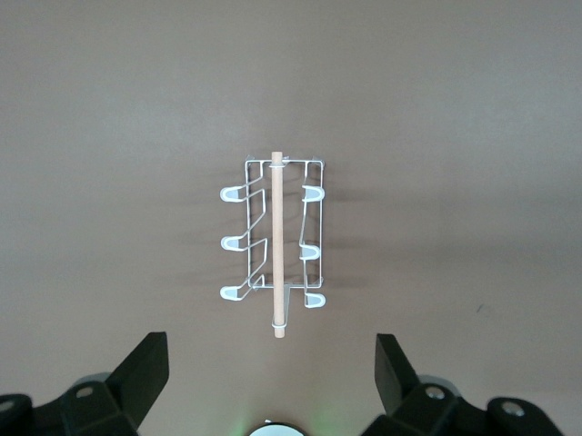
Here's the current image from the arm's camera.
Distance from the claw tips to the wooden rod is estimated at 30.4 centimetres.
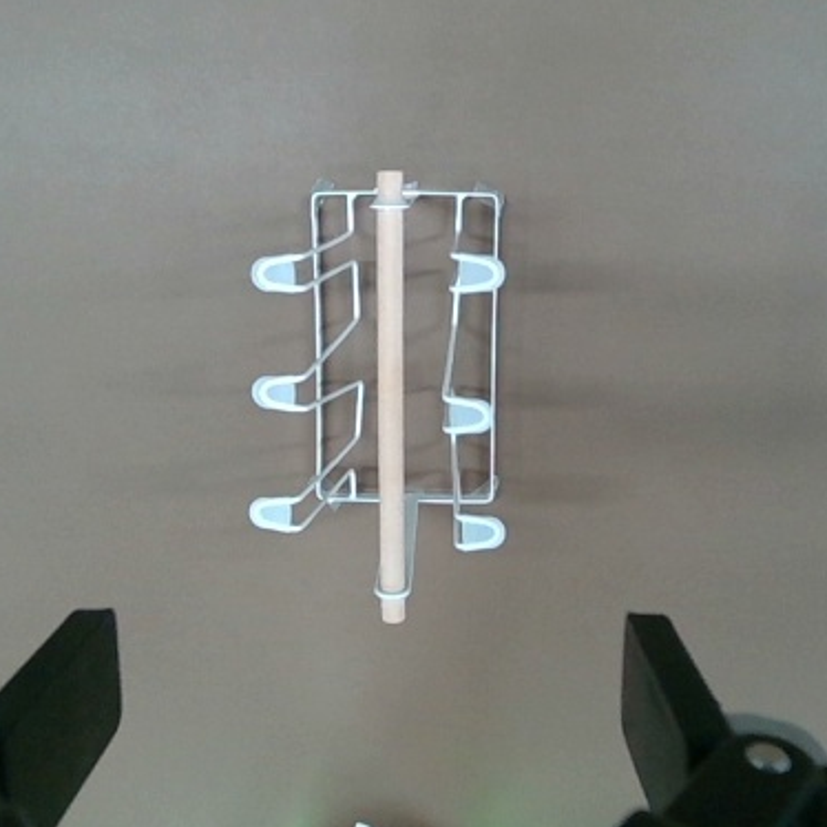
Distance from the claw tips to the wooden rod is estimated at 30.7 centimetres.
